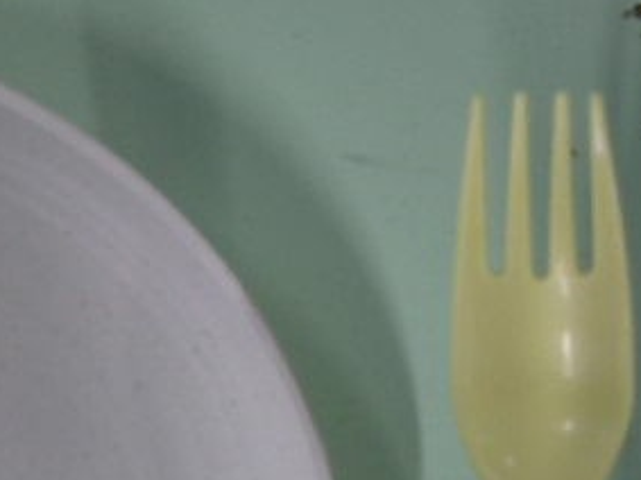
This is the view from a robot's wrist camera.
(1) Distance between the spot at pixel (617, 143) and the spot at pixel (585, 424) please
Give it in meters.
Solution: Looks like 0.073 m.
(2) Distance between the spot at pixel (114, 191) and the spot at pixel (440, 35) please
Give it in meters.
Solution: Looks like 0.066 m.
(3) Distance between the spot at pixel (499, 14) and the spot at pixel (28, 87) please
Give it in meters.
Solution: Looks like 0.088 m.
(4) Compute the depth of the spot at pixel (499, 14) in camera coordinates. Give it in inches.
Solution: It's about 7.9 in away.
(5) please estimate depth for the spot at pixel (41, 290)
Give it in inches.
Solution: I'd estimate 8.1 in.
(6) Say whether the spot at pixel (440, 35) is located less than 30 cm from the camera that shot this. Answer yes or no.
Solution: Yes.
